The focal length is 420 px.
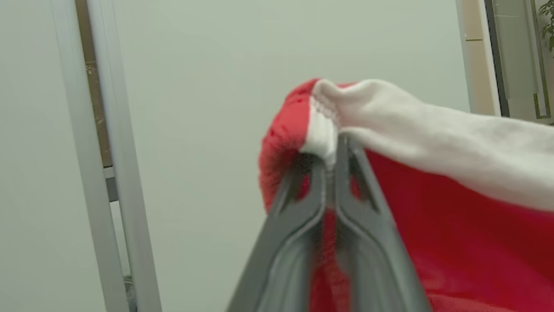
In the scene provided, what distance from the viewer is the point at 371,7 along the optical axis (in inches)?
40.32

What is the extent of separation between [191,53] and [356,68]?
411 mm

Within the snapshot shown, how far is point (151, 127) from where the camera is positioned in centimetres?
73.9

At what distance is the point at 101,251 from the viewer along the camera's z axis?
68.9 centimetres

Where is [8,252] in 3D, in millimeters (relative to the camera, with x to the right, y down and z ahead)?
(-378, 136, 623)

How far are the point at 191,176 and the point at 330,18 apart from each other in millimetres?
495

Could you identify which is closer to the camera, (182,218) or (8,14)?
(8,14)

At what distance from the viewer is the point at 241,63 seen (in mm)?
834

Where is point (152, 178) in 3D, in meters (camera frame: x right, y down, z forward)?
(-0.210, 0.036, 0.734)

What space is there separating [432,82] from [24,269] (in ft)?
3.35

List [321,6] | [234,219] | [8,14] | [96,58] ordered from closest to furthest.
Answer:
[8,14]
[96,58]
[234,219]
[321,6]

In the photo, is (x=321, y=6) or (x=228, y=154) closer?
(x=228, y=154)

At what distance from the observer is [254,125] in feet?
2.75

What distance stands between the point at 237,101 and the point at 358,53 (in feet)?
1.18

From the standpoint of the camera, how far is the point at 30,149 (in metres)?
0.64

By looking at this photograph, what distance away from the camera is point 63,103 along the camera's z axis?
665 mm

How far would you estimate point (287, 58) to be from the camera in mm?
890

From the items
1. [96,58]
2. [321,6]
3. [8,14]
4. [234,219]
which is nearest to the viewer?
[8,14]

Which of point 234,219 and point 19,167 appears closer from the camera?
point 19,167

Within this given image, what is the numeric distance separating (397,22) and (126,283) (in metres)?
0.88

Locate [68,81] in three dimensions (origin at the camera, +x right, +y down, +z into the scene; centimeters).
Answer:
(-32.7, -12.0, 67.3)

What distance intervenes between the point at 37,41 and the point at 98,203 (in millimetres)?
267

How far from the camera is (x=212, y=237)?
78.5cm
